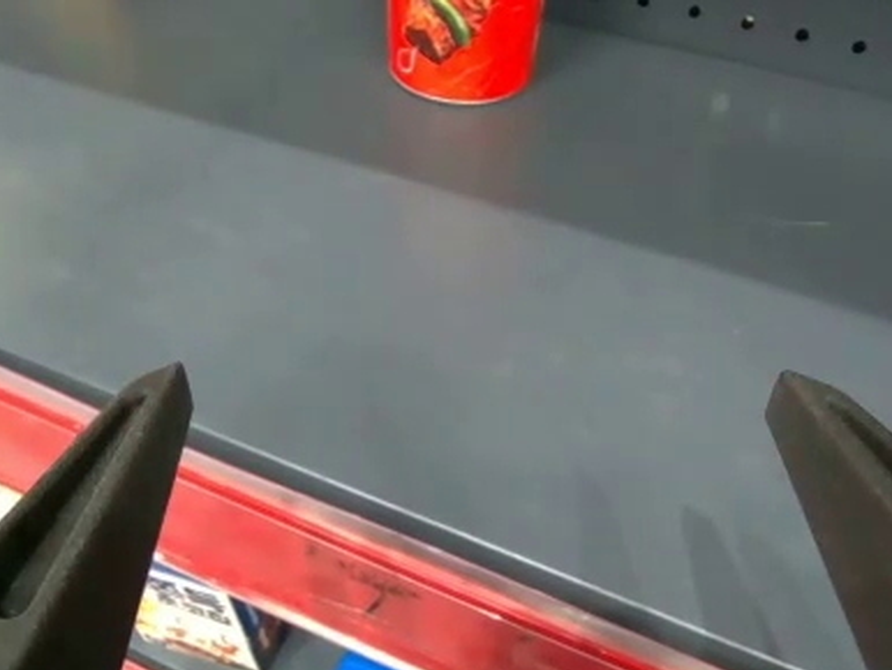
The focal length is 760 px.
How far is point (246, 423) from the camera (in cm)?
23.8
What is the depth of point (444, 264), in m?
0.279
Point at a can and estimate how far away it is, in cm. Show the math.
Position in the image: (463, 42)
Endpoints: (389, 51), (534, 51)
Span in pixels = 534 − 389 = 145 px
True span ≈ 6.7 cm
Depth = focal length × true span / span in pixels = 760 × 6.7 / 145 = 35.1 cm
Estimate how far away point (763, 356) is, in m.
0.257
